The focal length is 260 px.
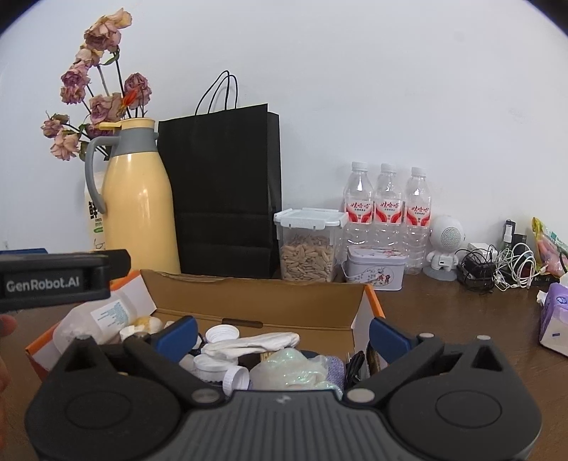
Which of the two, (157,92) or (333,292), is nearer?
(333,292)

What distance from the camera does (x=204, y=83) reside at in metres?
0.512

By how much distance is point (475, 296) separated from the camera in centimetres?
41.2

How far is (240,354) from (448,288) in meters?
0.439

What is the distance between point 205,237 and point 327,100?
1.270 feet

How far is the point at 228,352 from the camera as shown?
0.709 feet

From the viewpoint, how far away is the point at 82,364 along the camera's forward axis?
2.57 inches

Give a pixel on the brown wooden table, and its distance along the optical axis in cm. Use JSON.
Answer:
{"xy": [443, 312], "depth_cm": 37.0}

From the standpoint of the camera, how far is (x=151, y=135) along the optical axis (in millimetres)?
384

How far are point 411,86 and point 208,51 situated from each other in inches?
19.02

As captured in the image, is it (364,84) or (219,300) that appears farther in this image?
(364,84)

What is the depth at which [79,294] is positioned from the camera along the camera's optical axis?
0.320 feet

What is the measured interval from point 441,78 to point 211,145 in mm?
534

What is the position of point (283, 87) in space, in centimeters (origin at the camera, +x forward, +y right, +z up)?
(49.3, -0.3, 36.6)

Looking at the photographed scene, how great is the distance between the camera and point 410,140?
0.484 meters

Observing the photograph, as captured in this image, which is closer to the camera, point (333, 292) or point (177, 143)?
point (333, 292)

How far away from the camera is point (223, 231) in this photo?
496 millimetres

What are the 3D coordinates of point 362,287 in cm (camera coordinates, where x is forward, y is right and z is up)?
(31.5, 9.5, -3.9)

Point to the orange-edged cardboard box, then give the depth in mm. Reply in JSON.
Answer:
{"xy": [255, 302], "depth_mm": 343}
